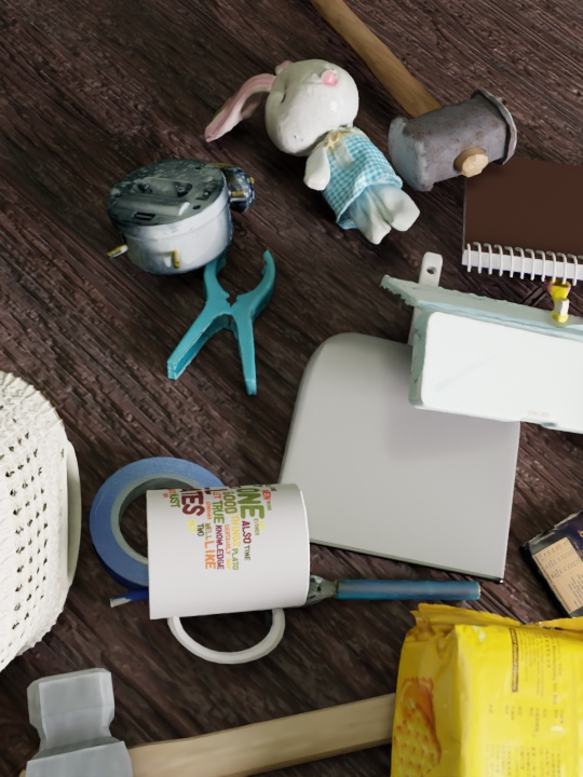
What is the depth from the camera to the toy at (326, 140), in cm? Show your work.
Edges: (233, 94), (419, 215)
Actual size across the line of sight ~ 17.7 cm
Apparent size = sqrt((419 - 233)**2 + (215 - 94)**2) = 222 px
Focal length ~ 990 px
Distance = focal length * actual size / apparent size = 990 * 17.7 / 222 = 78.9 cm
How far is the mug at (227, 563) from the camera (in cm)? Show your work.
Edges: (227, 487), (227, 664)
Actual size across the line of sight ~ 10.6 cm
Apparent size = 664 - 487 = 177 px
Distance = focal length * actual size / apparent size = 990 * 10.6 / 177 = 59.3 cm
